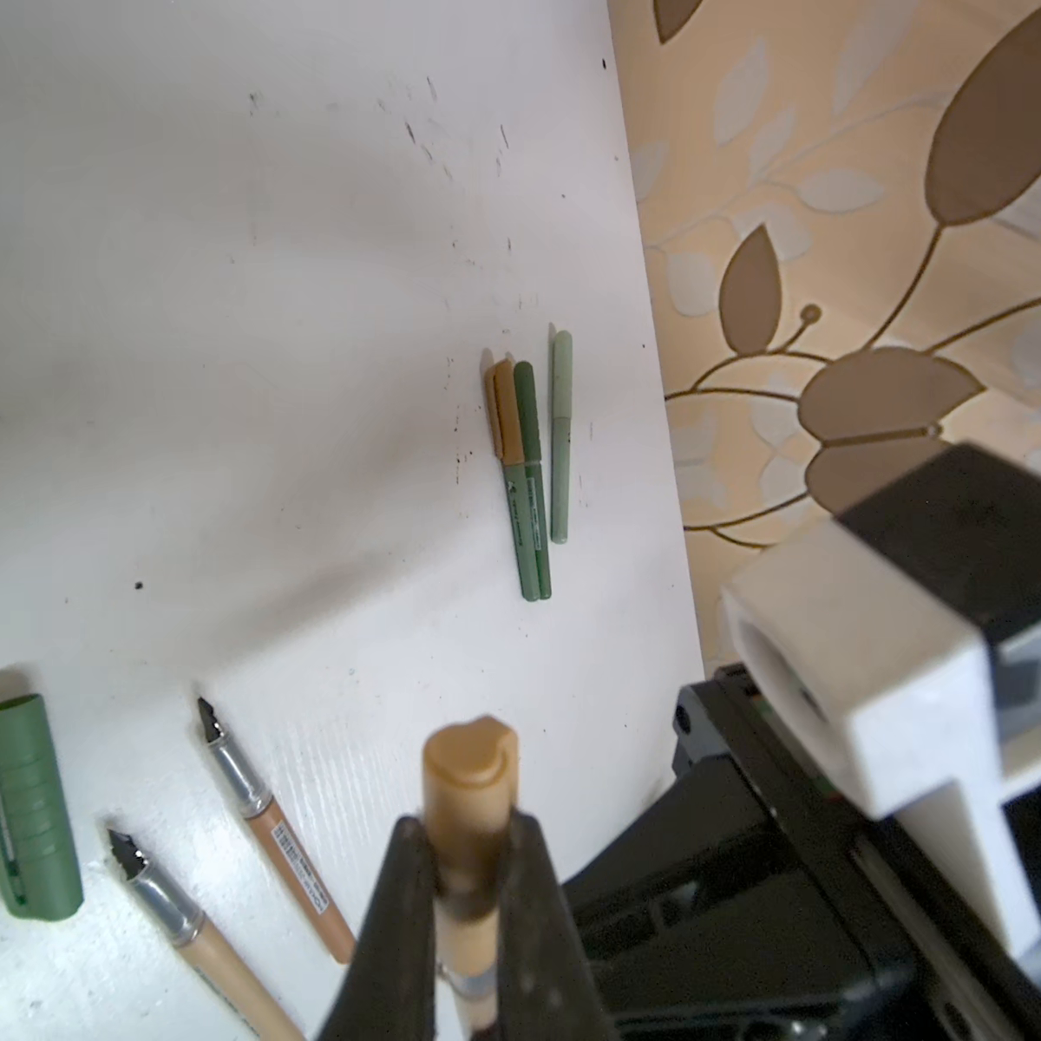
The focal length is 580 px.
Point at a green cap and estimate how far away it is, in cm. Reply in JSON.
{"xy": [14, 761], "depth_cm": 15.2}
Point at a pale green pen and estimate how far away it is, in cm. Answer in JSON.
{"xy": [564, 337], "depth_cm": 40.3}
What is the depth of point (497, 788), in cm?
7.8
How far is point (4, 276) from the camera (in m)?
0.166
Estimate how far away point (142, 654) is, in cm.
18.7
